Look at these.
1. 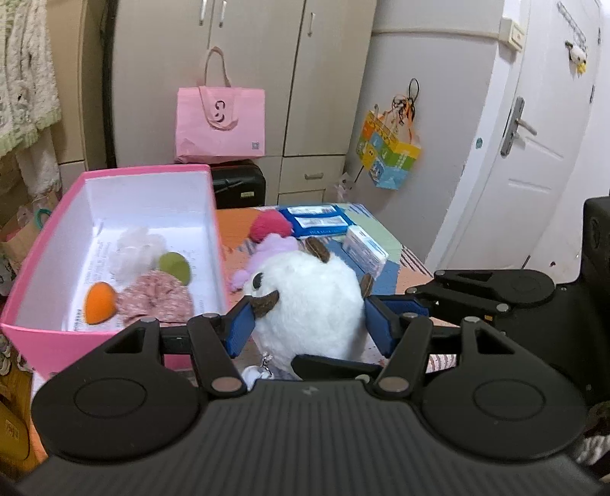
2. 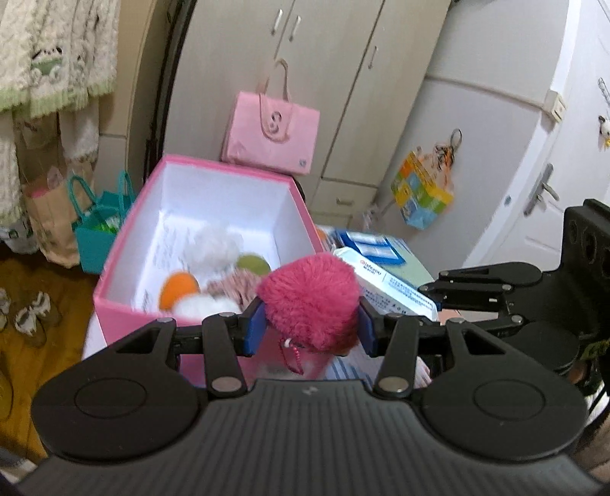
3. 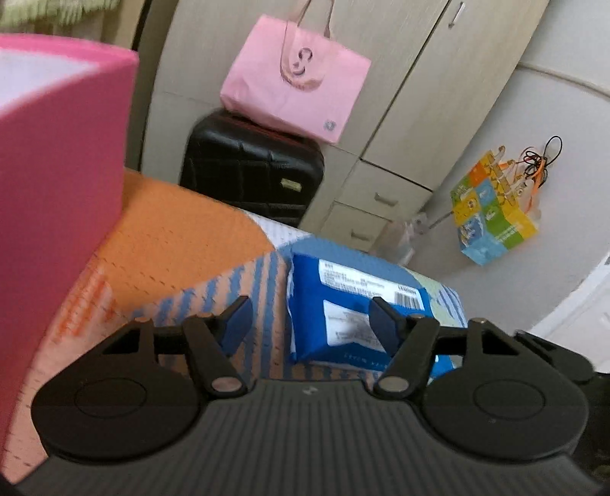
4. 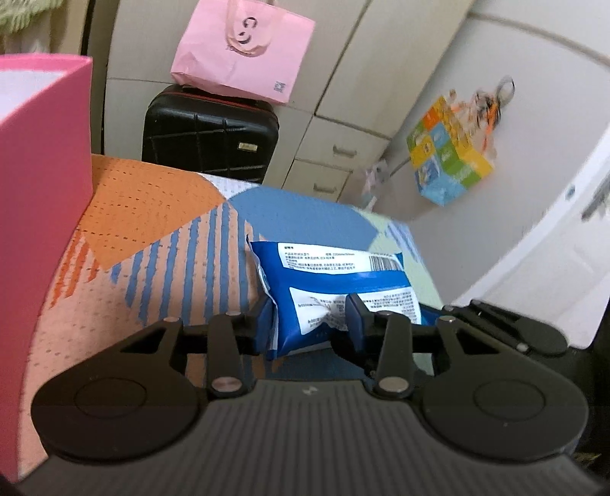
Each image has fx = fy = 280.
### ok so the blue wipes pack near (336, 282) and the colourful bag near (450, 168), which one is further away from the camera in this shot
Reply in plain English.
For the blue wipes pack near (336, 282) versus the colourful bag near (450, 168), the deeper object is the colourful bag.

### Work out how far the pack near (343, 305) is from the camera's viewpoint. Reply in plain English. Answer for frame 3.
The image puts the pack near (343, 305) at a depth of 16.7 centimeters.

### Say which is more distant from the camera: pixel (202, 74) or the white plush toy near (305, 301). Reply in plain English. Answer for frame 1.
Out of pixel (202, 74) and the white plush toy near (305, 301), the one further from the camera is pixel (202, 74).

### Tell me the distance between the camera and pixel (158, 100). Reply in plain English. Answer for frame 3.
Pixel (158, 100) has a depth from the camera of 71.4 centimeters.

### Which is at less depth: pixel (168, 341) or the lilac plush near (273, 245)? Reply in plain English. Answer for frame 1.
For pixel (168, 341) versus the lilac plush near (273, 245), closer to the camera is pixel (168, 341).

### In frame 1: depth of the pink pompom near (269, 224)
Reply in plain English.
The camera sees the pink pompom near (269, 224) at a depth of 43.1 centimeters.

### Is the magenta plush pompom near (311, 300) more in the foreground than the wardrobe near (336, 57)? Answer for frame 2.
yes

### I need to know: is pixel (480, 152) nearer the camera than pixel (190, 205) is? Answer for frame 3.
no

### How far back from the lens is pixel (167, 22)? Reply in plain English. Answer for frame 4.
The depth of pixel (167, 22) is 55.0 centimeters.

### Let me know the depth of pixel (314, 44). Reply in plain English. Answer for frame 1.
From the lens, pixel (314, 44) is about 97.5 centimeters away.

